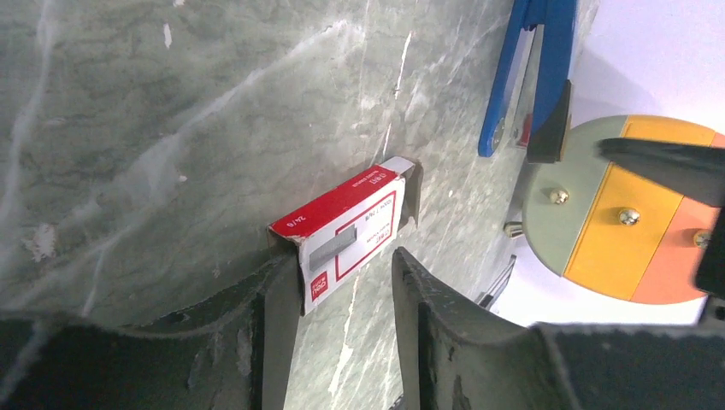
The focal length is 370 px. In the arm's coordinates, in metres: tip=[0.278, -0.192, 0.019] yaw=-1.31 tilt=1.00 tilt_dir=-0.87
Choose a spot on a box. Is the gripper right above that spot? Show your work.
Box: at (343, 226)
Spot straight below the gripper: (340, 247)
Offset right in the picture ≈ 0.002 m
Offset up in the picture ≈ 0.009 m
Picture right, in the arm's axes = (cos(yaw), sin(yaw)) = (cos(-1.31), sin(-1.31)) = (0.258, -0.966)
Picture up, in the arm's axes = (-sin(yaw), cos(yaw)) = (0.966, 0.258)
Move = offset right · picture right + offset up · picture up = 0.002 · (0.258, -0.966) + 0.009 · (0.966, 0.258) = (0.009, 0.000) m
Target = tip + move = (0.278, -0.192) + (0.009, 0.000) = (0.287, -0.192) m
Distance to move = √(0.009² + 0.000²) = 0.009 m
Lined up (within 0.02 m)? 0.009 < 0.02, so yes
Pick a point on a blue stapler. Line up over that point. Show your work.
Blue stapler: at (542, 21)
Spot straight below the gripper: (340, 247)
Offset right in the picture ≈ 0.222 m
Offset up in the picture ≈ 0.074 m
Picture right, in the arm's axes = (cos(yaw), sin(yaw)) = (cos(-1.31), sin(-1.31)) = (0.258, -0.966)
Picture up, in the arm's axes = (-sin(yaw), cos(yaw)) = (0.966, 0.258)
Move = offset right · picture right + offset up · picture up = 0.222 · (0.258, -0.966) + 0.074 · (0.966, 0.258) = (0.129, -0.195) m
Target = tip + move = (0.278, -0.192) + (0.129, -0.195) = (0.407, -0.387) m
Distance to move = √(0.129² + (-0.195)²) = 0.234 m
Lined up to begin with (within 0.02 m)? 0.234 ≥ 0.02, so no
